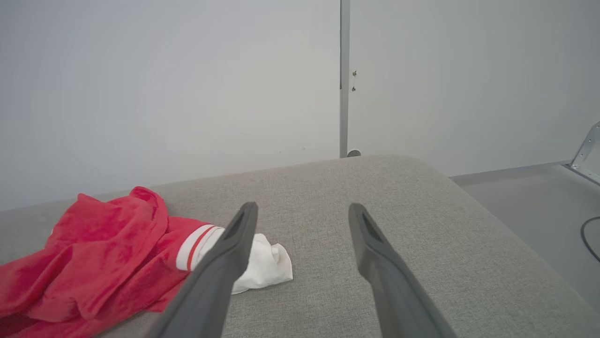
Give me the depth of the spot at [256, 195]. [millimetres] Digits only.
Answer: 367
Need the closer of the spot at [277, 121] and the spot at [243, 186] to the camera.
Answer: spot at [243, 186]
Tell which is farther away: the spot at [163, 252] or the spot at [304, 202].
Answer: spot at [304, 202]
